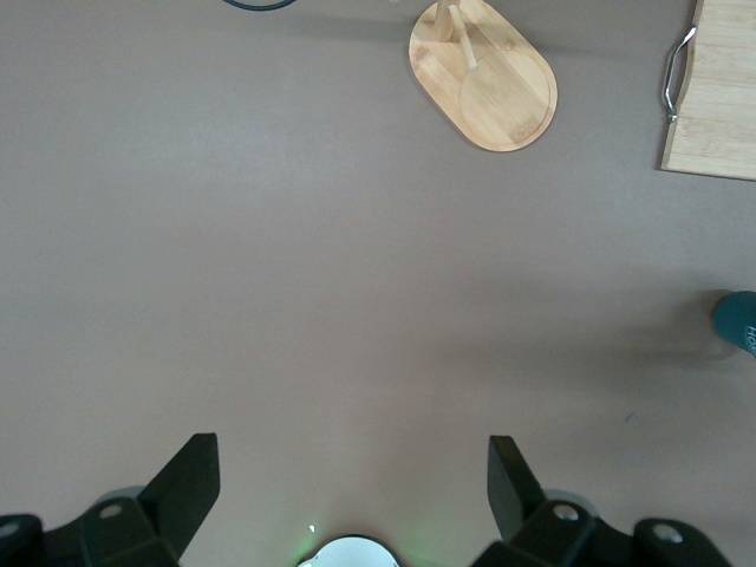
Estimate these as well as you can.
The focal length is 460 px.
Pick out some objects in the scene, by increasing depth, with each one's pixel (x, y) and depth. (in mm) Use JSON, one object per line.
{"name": "wooden tray", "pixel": [714, 131], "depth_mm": 592}
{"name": "wooden oval stand", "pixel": [487, 78], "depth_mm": 598}

